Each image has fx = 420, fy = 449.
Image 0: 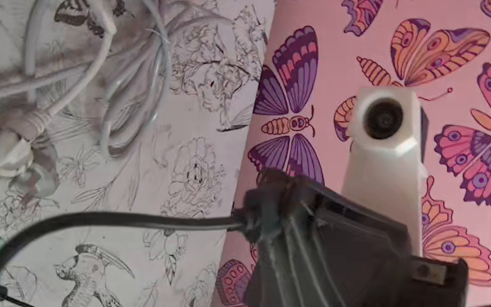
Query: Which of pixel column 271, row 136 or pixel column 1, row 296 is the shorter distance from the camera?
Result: pixel column 1, row 296
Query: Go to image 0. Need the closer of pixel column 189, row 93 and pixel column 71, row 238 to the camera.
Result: pixel column 71, row 238
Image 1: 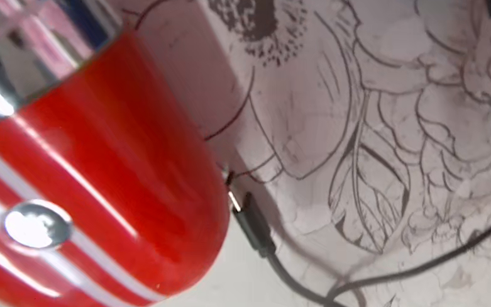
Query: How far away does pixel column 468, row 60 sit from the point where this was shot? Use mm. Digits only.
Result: 107
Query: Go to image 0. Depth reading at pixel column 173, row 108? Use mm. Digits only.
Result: 572
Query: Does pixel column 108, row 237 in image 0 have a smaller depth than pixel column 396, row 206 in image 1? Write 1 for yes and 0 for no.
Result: 0
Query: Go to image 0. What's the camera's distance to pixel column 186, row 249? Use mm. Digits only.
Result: 655
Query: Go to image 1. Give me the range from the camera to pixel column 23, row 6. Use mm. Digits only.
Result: 75
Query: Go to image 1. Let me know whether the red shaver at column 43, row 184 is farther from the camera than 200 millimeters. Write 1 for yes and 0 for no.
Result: 0
